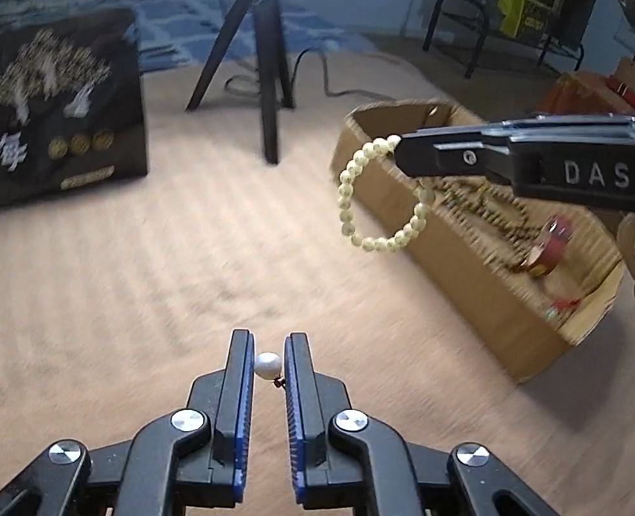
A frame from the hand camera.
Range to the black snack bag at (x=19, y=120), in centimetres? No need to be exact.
23 cm
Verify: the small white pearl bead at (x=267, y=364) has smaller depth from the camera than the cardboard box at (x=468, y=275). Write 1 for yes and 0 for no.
1
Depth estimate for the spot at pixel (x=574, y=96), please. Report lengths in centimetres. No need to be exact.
130 cm
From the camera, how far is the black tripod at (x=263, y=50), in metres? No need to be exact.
0.32 m
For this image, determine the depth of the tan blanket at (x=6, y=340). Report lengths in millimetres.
190 mm
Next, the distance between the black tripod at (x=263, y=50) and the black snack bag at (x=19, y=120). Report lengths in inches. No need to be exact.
9 in
